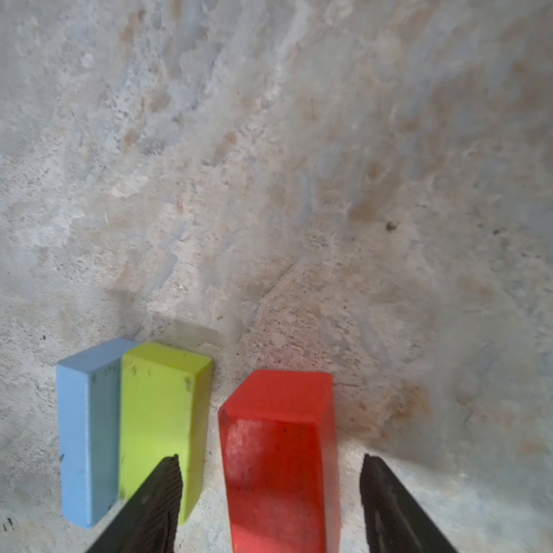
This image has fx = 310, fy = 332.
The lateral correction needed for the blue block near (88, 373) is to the left.
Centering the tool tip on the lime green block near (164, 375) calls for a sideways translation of 4 cm left.
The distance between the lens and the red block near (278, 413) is 8 cm.
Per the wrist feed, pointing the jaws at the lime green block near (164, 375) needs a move up.
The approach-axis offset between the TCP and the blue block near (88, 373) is 2 cm.
